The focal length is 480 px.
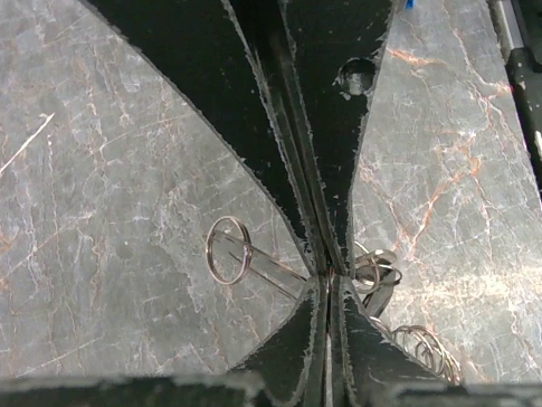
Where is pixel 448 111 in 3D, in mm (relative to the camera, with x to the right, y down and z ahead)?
(136, -71, 360)

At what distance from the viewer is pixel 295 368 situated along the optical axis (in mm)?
81

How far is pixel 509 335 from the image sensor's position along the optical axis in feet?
0.94

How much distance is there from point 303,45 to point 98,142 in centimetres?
34.7

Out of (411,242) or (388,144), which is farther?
(388,144)

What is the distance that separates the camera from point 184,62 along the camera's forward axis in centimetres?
9.0

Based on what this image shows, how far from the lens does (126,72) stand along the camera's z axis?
429mm

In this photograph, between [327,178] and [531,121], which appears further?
[531,121]

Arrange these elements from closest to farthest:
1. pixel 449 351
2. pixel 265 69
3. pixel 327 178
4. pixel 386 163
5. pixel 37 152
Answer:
pixel 265 69 < pixel 327 178 < pixel 449 351 < pixel 386 163 < pixel 37 152

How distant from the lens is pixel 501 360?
28.3 cm

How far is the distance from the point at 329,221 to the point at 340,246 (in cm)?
1.2

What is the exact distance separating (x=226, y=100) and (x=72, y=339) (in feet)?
0.97

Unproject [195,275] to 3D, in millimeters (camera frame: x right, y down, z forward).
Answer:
(-52, 51, 345)

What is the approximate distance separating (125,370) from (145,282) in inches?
2.35

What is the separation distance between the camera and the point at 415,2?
40.8 centimetres

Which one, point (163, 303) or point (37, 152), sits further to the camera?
point (37, 152)

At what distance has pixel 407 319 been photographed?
1.001ft

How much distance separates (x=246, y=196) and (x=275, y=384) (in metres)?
0.29

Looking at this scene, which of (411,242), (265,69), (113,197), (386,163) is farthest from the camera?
(113,197)

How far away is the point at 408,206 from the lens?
0.34 meters

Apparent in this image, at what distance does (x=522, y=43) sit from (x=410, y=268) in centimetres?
21.1

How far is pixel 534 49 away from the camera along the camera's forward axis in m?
0.36

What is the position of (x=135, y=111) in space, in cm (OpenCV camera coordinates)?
(-10.7, -7.4, 41.1)
